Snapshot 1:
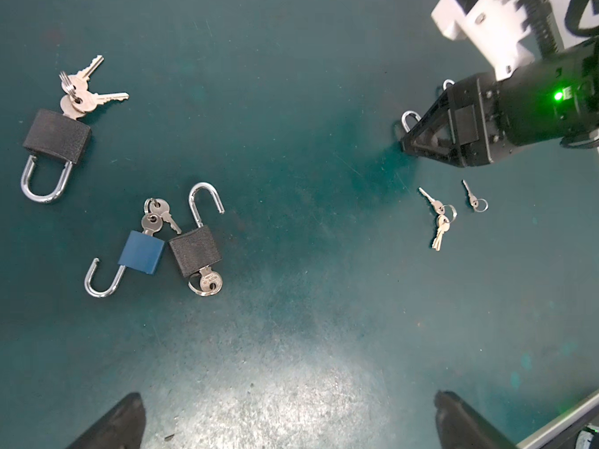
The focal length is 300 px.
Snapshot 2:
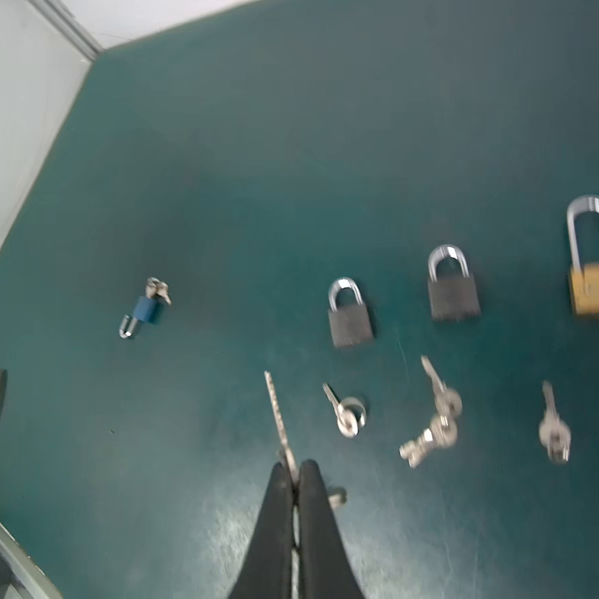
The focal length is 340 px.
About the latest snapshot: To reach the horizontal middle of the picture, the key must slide left.
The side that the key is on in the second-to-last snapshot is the left.
